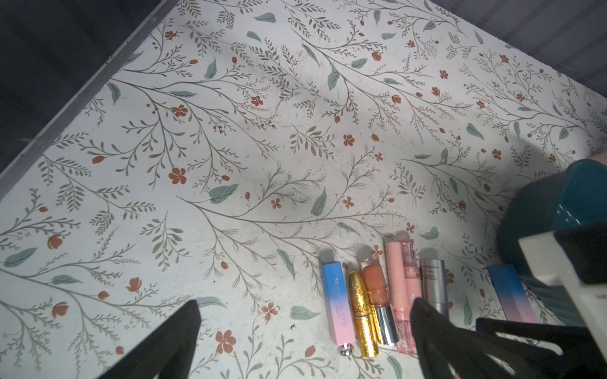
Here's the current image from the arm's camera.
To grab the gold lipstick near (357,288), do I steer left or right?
right
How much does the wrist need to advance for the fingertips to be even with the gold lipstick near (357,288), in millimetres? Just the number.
89
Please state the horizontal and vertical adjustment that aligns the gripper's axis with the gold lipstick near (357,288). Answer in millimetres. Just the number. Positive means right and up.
[55, -96]
